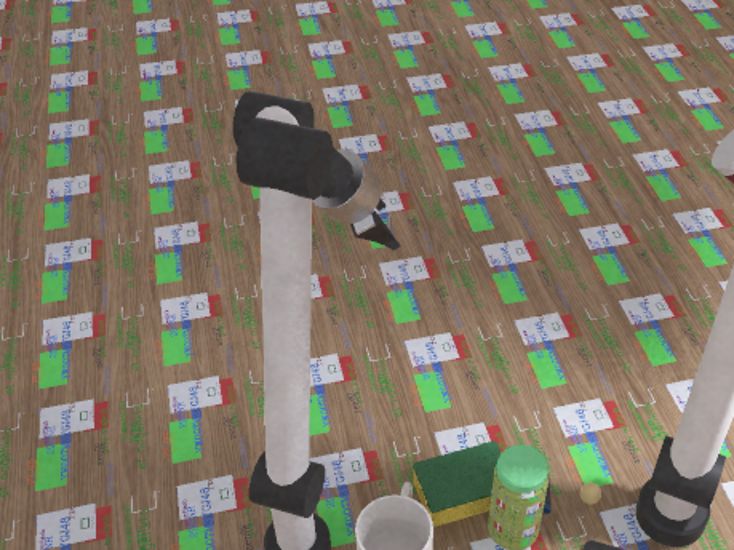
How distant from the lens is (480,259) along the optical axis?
1.490 meters

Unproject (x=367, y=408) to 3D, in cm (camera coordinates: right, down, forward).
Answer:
(0.0, 18.3, 128.6)

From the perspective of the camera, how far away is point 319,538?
110.8cm

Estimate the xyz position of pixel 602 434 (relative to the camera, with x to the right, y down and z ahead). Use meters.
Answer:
(0.317, 0.215, 1.239)

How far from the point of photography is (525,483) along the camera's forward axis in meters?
1.025

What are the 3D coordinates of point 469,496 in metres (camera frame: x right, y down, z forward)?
(0.125, 0.271, 1.133)

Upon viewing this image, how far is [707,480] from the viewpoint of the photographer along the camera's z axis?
40.73 inches

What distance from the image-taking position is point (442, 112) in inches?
70.16

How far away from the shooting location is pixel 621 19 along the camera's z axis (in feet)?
6.616

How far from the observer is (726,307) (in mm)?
880

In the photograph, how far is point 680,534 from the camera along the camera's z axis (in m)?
1.092

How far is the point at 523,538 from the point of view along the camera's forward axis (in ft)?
3.597
